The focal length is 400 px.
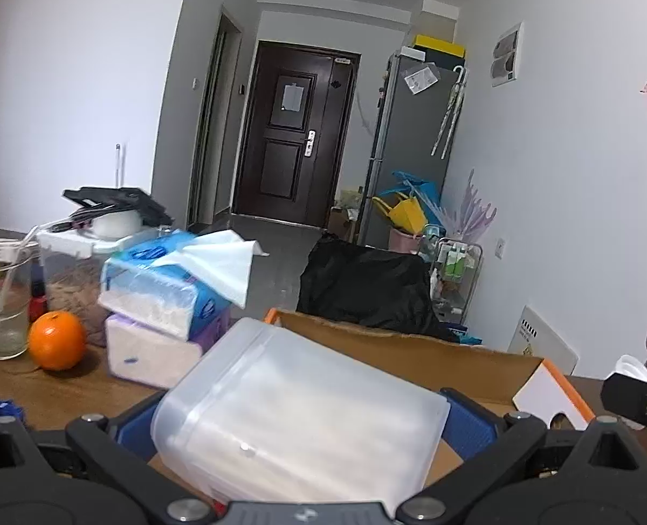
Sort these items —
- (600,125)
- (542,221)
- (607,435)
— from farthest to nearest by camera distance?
(542,221) > (600,125) > (607,435)

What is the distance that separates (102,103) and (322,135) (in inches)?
105.71

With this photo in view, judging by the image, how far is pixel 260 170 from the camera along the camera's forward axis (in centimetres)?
461.8

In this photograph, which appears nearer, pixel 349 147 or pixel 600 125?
pixel 600 125

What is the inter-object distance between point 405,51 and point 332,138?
194.1 centimetres

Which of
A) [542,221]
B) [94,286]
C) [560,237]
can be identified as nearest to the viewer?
[94,286]

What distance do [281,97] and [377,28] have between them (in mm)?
1392

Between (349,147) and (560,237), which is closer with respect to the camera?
(560,237)

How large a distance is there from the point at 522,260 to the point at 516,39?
123.0 centimetres

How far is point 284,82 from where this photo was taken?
433.8cm

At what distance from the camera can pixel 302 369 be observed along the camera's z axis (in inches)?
4.94

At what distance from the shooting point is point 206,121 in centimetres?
347.1

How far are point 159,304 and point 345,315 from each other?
1.186 m

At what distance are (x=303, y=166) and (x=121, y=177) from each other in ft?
8.170

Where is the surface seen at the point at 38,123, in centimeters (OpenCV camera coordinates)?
(-207.4, -107.9, 230.3)

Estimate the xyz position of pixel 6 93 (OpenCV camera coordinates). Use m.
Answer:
(-2.447, -1.396, 2.220)

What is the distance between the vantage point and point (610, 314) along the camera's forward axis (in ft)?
3.033

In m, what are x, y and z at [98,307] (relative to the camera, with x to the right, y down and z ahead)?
(-0.240, 0.044, 0.382)

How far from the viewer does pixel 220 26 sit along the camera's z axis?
3.118 meters

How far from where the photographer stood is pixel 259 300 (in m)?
2.547

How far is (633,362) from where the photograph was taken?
0.523 feet

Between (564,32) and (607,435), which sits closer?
(607,435)

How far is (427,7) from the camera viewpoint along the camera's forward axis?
308.7 centimetres
